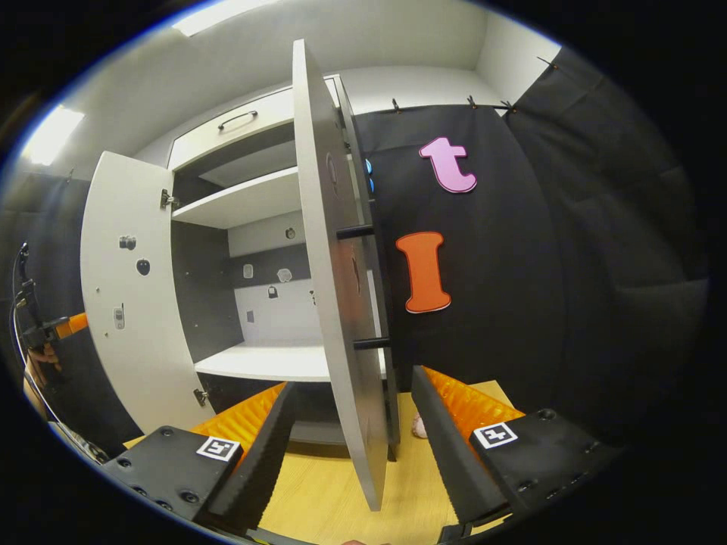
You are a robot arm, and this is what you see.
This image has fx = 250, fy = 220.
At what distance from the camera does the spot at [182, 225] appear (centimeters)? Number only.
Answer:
46.7
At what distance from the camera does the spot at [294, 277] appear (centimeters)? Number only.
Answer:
59.1
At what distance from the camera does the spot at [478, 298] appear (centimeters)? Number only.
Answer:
64.0
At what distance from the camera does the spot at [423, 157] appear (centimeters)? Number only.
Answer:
66.1
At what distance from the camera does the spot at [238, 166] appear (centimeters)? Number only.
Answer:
50.8
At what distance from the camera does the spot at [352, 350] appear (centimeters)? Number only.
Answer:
17.0
